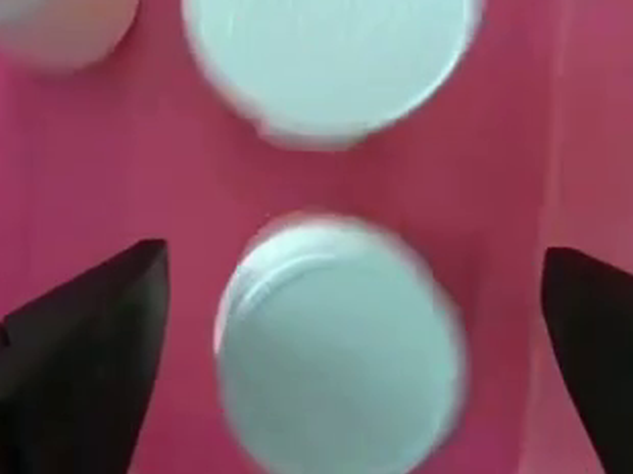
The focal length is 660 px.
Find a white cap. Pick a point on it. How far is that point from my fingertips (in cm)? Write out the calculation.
Where the fingertips would meet: at (368, 280), depth ≈ 11.0 cm
White cap: at (339, 352), depth ≈ 9.4 cm
Forward = object depth - fingertip depth = 9.4 - 11.0 = -1.6 cm
Right of the fingertips ≈ -0.5 cm
Down from the fingertips ≈ 0.8 cm
Distance = √(forward² + right² + down²) = √((-1.6)² + (-0.5)² + 0.8²) = 1.9 cm
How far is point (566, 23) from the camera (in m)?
0.171
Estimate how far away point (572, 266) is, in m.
0.097
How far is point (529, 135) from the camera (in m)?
0.170
